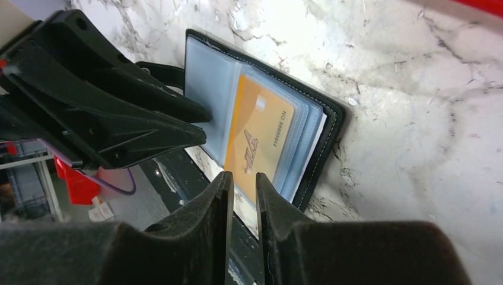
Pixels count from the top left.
With respect to the image's vertical axis, is the card holder at (217, 63) displaced down or up from the gold credit card?
Answer: up
Which direction should the gripper move sideways to give the card holder at (217, 63) a wide berth?
Answer: right
From the camera's perspective, does the hand sit right or left of the gold credit card?
Answer: left
If the gripper travels 7 inches the way it's pointing, do its fingertips pass the point level with the card holder at (217, 63)? Write 1 for yes and 0 for no.
Answer: 1
